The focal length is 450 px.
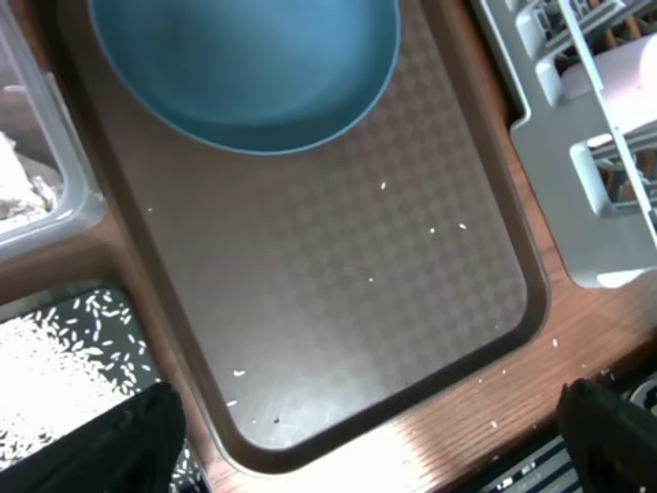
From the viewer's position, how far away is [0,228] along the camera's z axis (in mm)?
276

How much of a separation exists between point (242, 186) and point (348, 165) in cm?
8.5

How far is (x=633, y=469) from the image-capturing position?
6.7 centimetres

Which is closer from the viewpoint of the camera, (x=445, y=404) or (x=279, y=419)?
(x=279, y=419)

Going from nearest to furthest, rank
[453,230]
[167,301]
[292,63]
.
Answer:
[167,301]
[292,63]
[453,230]

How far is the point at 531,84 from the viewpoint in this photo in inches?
13.59

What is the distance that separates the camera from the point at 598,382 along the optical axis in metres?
0.403

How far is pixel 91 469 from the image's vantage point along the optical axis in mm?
69

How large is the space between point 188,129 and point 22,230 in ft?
0.386

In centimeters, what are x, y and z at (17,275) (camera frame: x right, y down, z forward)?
(-20.6, 2.0, 31.4)

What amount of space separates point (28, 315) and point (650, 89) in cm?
46.0

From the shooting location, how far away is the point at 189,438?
1.087 feet

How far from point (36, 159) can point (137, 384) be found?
166 millimetres

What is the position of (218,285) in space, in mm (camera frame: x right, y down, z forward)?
(-80, 29, 336)

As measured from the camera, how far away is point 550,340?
1.294 feet

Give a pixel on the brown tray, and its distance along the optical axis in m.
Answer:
(338, 275), 0.355 m

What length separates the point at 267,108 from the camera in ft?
1.136

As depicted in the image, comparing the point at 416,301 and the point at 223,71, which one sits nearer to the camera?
the point at 223,71
